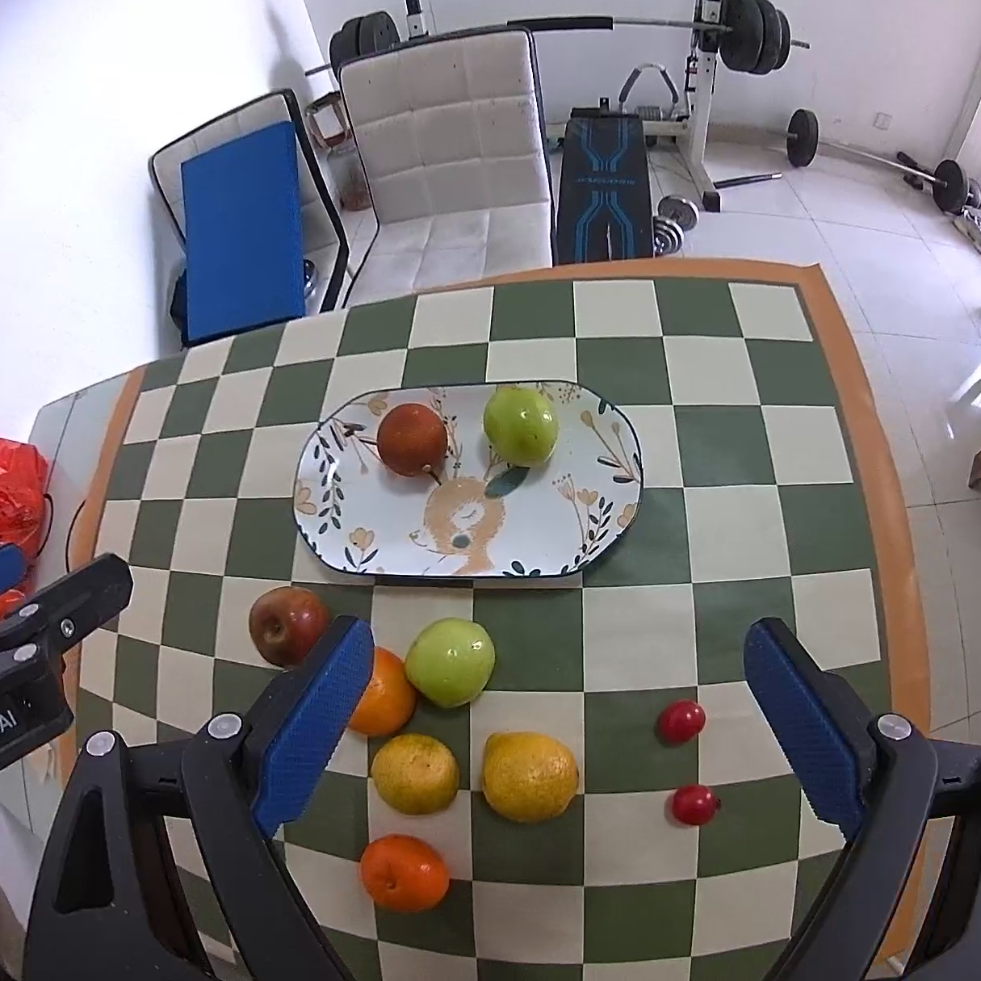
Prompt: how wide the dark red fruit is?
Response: 2.2 in

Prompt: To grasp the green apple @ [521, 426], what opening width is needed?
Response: 2.1 in

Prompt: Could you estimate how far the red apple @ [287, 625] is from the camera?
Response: 11.9 in

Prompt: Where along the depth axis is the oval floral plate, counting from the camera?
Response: 14.3 in

